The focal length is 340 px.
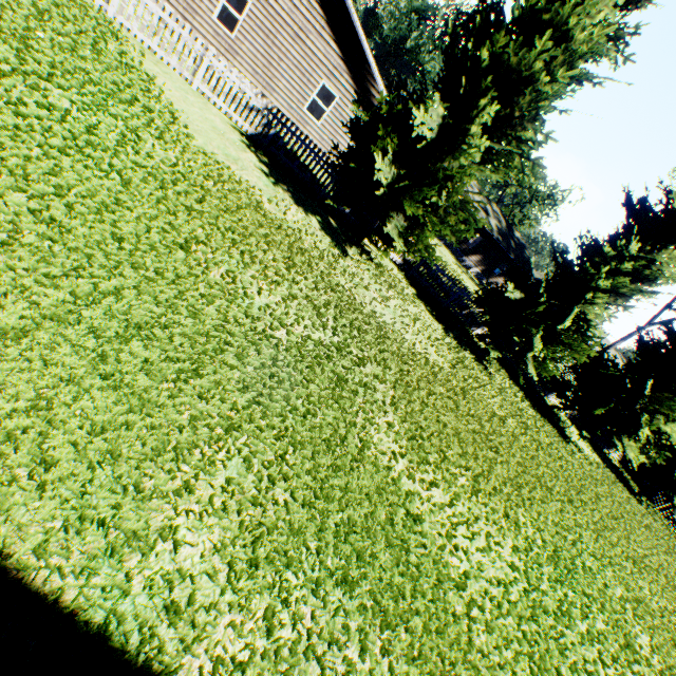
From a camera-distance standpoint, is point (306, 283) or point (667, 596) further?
point (667, 596)

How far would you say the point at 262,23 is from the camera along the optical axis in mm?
14891

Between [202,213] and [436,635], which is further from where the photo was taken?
[202,213]

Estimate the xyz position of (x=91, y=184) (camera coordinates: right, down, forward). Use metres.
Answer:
(-3.27, -2.04, 4.48)

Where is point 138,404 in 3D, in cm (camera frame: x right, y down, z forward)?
(-186, 62, 317)

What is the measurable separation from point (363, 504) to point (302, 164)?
36.2ft

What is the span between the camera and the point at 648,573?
11.5m

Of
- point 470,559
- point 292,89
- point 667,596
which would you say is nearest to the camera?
point 470,559

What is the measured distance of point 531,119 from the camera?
27.5ft

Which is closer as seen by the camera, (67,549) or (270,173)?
(67,549)

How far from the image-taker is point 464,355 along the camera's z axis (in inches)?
508

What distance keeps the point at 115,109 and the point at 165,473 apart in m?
6.73

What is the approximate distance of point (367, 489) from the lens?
14.8ft

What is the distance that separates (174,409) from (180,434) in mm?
256

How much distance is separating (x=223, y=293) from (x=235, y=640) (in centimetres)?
401

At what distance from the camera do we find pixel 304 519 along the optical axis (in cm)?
358

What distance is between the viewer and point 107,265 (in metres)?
3.83

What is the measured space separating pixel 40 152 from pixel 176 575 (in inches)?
201

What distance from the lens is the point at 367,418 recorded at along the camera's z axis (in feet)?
18.0

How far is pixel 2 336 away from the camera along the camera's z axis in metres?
2.75

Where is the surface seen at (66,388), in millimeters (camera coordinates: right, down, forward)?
(-2255, 416, 2803)

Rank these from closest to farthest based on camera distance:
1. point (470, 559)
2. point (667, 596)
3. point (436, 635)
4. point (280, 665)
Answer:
point (280, 665) < point (436, 635) < point (470, 559) < point (667, 596)

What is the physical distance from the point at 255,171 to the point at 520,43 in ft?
23.3
